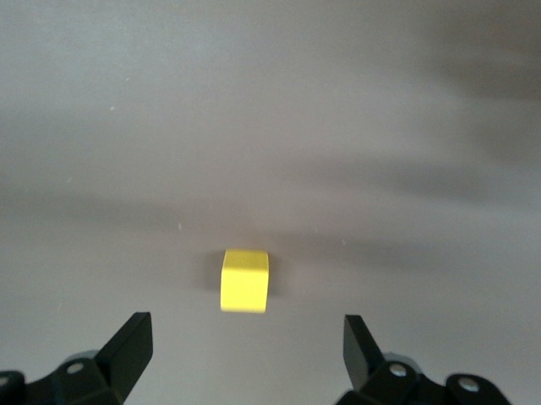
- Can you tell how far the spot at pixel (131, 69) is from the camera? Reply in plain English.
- I'd estimate 324 millimeters.
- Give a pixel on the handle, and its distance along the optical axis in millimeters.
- I can't tell, because I don't see any handle.
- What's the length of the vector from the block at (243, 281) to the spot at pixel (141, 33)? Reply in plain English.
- Somewhere around 267 millimeters.
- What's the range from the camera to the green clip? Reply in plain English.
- I can't see the green clip here.
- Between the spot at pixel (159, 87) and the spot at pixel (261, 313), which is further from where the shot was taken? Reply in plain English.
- The spot at pixel (261, 313) is further.
